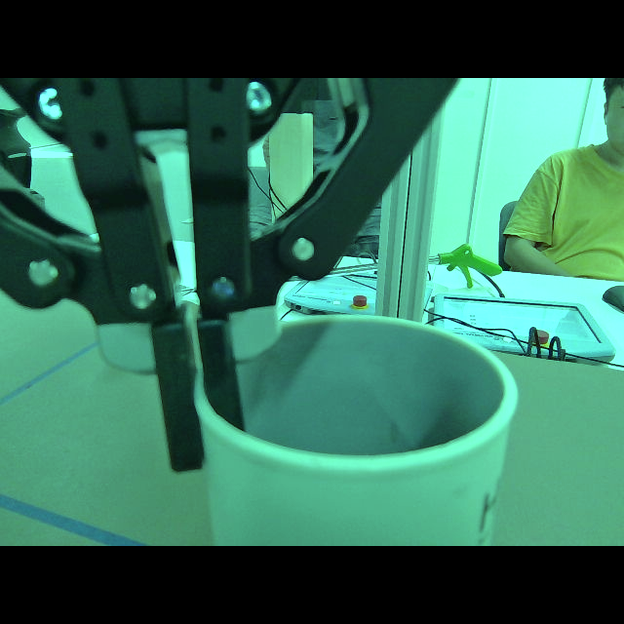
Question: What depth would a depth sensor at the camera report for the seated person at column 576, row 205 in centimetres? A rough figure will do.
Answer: 138

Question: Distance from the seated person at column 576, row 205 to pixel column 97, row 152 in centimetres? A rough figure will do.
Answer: 157

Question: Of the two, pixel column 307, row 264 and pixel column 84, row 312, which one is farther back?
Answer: pixel column 84, row 312

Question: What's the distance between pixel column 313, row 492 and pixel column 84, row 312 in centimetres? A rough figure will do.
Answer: 74

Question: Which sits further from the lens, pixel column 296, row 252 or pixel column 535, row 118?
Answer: pixel column 535, row 118

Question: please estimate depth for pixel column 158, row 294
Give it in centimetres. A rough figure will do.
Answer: 10

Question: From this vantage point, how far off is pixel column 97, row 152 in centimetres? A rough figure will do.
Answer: 9

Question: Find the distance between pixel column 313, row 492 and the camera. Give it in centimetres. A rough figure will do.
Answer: 9

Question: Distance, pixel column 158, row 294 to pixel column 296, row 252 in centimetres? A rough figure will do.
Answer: 3

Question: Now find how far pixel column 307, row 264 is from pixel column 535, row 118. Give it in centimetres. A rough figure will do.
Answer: 245

